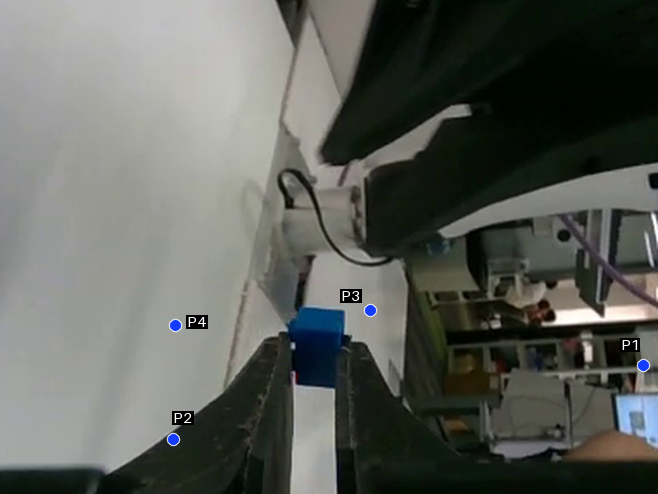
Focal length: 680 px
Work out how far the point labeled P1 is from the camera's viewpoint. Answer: Roughly 502.5 cm from the viewpoint.
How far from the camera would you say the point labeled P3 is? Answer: 101.6 cm or so.
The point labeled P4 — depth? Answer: Approximately 48.0 cm.
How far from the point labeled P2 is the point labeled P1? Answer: Straight line: 555.9 cm.
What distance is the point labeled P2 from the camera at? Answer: 9.0 cm from the camera.
